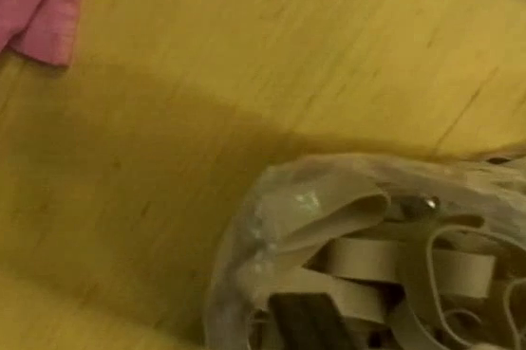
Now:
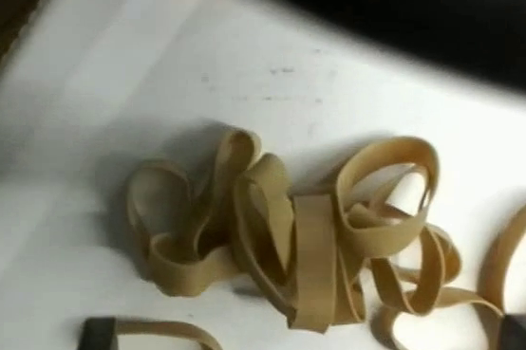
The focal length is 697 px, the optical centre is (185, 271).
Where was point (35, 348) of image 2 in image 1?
out of view
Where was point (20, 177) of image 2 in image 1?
out of view
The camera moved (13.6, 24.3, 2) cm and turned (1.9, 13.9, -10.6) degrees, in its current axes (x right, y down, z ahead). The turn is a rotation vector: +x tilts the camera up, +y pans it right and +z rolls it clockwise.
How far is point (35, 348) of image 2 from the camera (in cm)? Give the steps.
Match in image 1: out of view, so can't triangulate
Depth: about 30.1 cm
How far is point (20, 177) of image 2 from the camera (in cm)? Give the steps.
Match in image 1: out of view, so can't triangulate
Depth: about 27.1 cm
